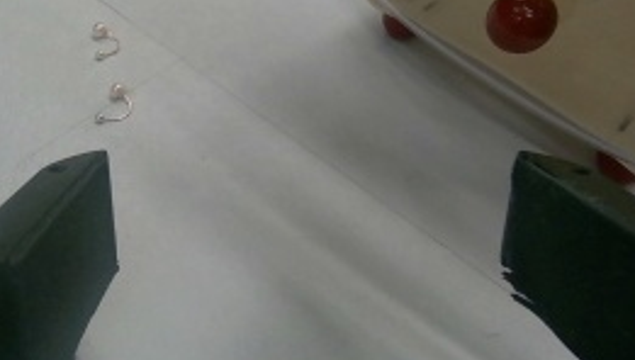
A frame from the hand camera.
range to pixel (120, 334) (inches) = 5
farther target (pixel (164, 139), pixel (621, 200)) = pixel (164, 139)
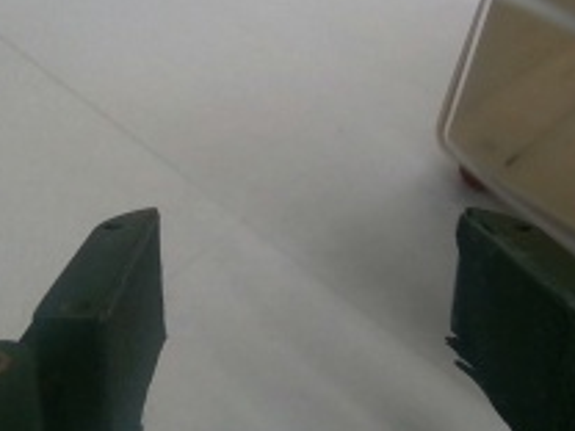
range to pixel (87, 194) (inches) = 9
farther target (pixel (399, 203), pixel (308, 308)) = pixel (399, 203)
